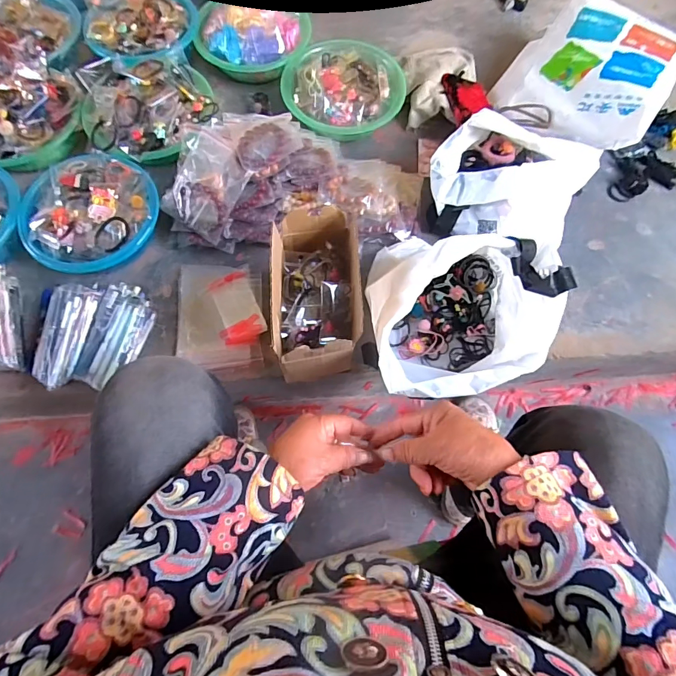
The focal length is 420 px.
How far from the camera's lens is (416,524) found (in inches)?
30.94

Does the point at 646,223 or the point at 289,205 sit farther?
the point at 646,223

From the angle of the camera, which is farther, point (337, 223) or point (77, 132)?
point (77, 132)

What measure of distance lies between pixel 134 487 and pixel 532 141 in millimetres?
777

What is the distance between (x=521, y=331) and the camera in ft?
2.121

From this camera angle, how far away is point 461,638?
0.235 metres

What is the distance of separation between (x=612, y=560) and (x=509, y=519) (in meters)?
0.072

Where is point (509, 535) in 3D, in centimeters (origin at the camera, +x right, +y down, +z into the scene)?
(13.8, 16.0, 33.7)

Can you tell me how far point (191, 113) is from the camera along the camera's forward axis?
2.548 feet

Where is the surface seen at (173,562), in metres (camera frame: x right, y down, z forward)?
(-0.122, 0.166, 0.309)

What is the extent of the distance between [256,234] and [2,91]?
0.524m

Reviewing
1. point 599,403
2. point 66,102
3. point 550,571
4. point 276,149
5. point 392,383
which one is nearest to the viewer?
point 550,571

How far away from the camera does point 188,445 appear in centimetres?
40.1

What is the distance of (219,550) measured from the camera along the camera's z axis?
1.090ft

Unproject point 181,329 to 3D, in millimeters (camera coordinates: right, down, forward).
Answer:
(-266, -15, 710)

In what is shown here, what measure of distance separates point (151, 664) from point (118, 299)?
22.64 inches

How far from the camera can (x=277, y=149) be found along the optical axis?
0.685 m

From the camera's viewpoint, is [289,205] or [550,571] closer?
[550,571]

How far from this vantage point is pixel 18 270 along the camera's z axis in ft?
2.380

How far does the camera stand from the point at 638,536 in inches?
13.83

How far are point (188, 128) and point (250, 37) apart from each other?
0.233m

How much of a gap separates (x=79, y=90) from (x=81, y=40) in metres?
0.162

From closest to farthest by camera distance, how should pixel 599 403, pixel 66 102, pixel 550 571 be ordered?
pixel 550 571
pixel 66 102
pixel 599 403
